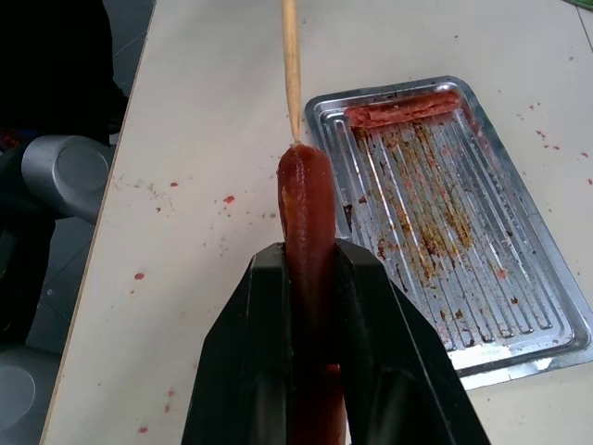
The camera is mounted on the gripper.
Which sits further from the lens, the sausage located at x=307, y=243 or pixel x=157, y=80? pixel x=157, y=80
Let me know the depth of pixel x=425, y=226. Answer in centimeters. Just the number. 25.8
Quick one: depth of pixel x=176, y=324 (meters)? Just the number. 0.237
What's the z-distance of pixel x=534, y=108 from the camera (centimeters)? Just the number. 30.8
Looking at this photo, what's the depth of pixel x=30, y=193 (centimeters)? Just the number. 40.1
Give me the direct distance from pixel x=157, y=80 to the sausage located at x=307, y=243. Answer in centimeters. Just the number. 29.6
